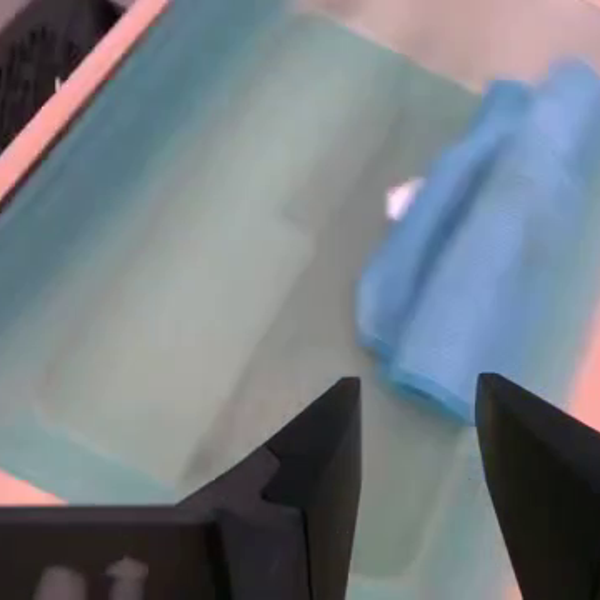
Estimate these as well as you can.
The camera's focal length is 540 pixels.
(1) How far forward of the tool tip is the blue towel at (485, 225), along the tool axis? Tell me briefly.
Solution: 112 millimetres more.
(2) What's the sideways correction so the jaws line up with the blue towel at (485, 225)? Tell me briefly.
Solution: Maybe 36 millimetres right.
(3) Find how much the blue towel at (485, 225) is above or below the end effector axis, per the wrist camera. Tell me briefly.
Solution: Just 13 millimetres up.
